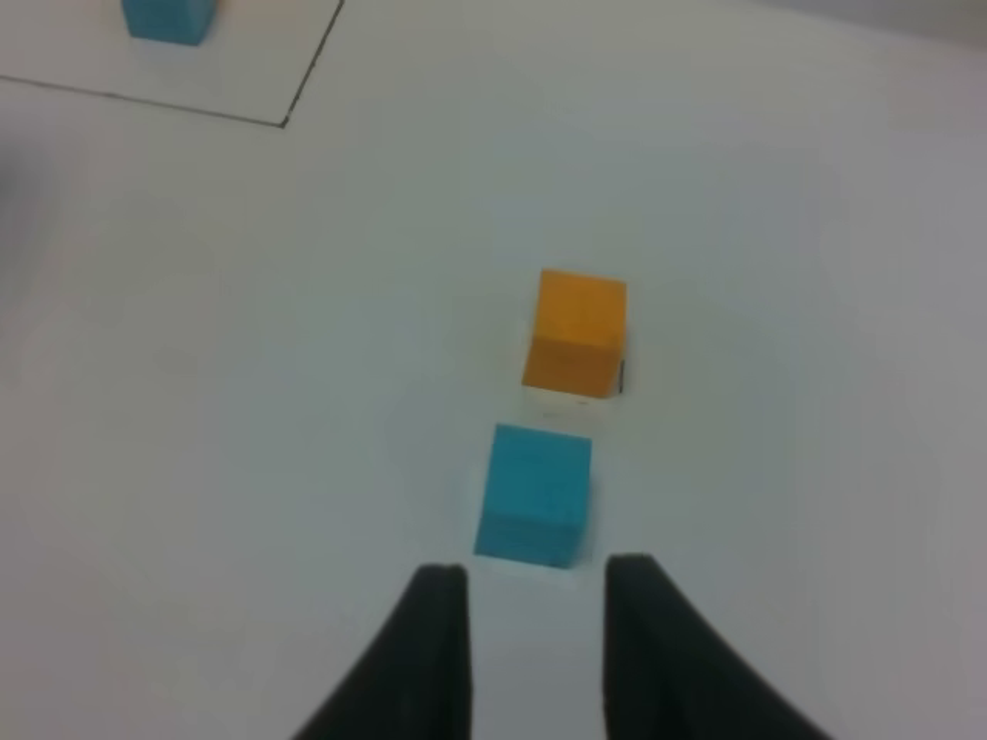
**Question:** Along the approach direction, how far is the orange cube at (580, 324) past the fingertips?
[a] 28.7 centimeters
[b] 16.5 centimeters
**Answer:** a

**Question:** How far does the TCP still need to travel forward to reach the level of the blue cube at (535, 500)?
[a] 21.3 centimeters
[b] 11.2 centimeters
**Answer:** a

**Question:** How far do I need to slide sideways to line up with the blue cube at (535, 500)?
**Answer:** Right 1.9 centimeters.

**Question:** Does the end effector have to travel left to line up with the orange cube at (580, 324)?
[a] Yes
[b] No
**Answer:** b

